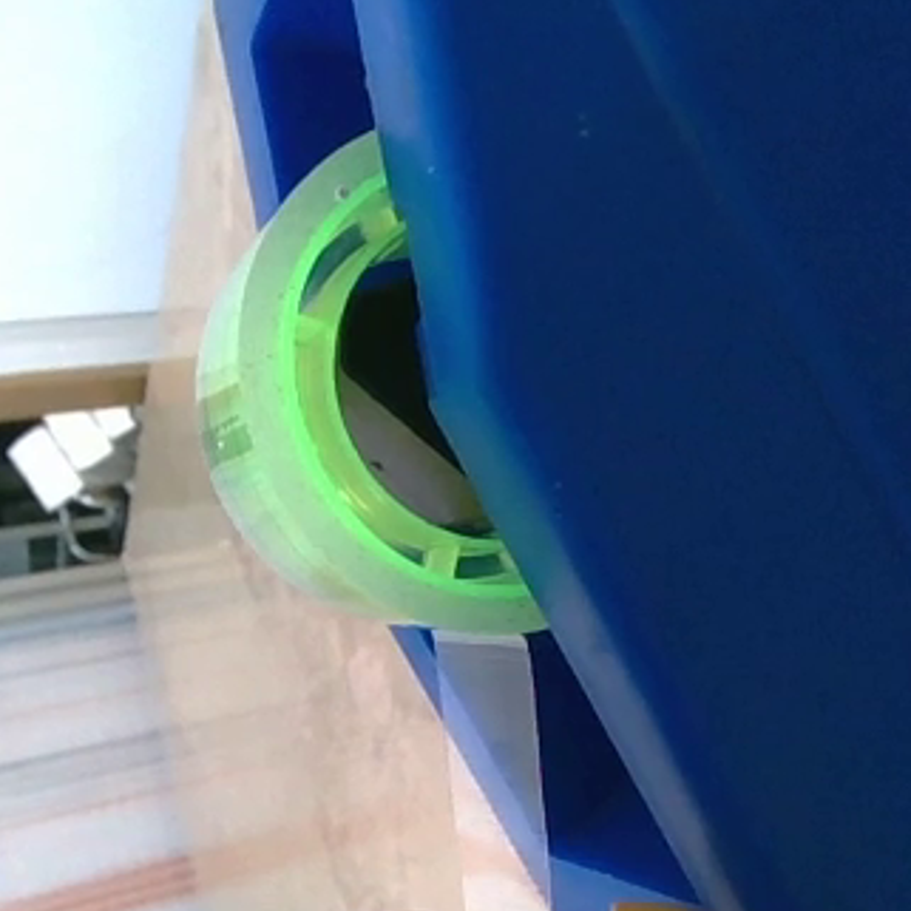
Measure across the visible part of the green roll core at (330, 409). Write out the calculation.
Physical size ≈ 3.3 cm
Edge pixels: (267, 228), (405, 625)
Size in pixels = √((405 − 267)² + (625 − 228)²) = 420 px
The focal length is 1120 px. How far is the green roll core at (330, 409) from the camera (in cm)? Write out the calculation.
Depth = focal length × physical size ÷ size in pixels = 1120 × 3.3 ÷ 420 = 8.8 cm
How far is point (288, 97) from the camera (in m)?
0.112
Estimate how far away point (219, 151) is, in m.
0.410
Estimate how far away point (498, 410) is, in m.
0.076
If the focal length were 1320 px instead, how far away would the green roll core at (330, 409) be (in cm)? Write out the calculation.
Depth = focal length × physical size ÷ size in pixels = 1320 × 3.3 ÷ 420 = 10.4 cm
